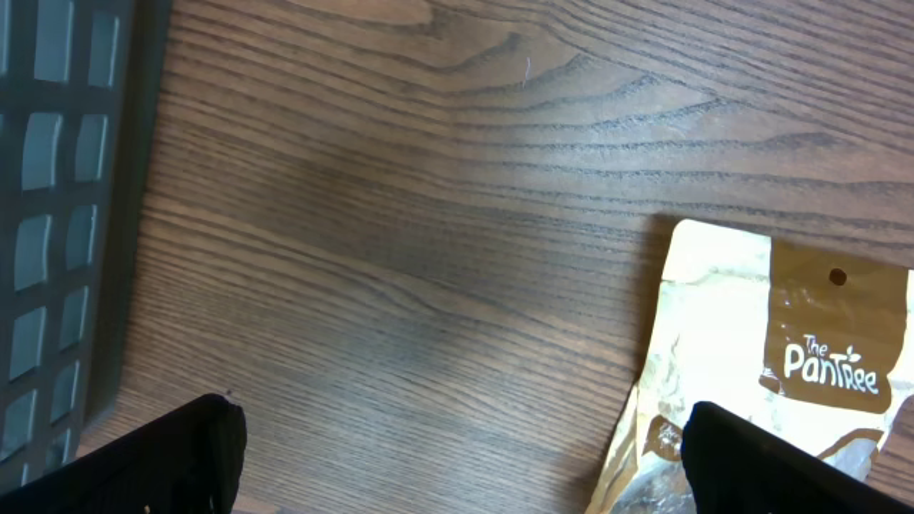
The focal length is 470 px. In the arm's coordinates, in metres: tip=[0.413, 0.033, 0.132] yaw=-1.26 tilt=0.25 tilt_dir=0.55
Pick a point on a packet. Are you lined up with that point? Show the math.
Packet: at (781, 343)
Spot straight below the gripper: (474, 266)
Offset right in the picture ≈ 0.135 m
Offset up in the picture ≈ -0.022 m
Picture right, in the arm's axes = (cos(yaw), sin(yaw)) = (cos(-1.26), sin(-1.26)) = (0.306, -0.952)
Picture up, in the arm's axes = (-sin(yaw), cos(yaw)) = (0.952, 0.306)
Move = offset right × picture right + offset up × picture up = 0.135 × (0.306, -0.952) + (-0.022) × (0.952, 0.306) = (0.020, -0.135) m
Target = tip + move = (0.413, 0.033) + (0.020, -0.135) = (0.433, -0.102) m
Length of the move = √(0.020² + (-0.135)²) = 0.136 m
Lined up (within 0.02 m)? 0.136 ≥ 0.02, so no
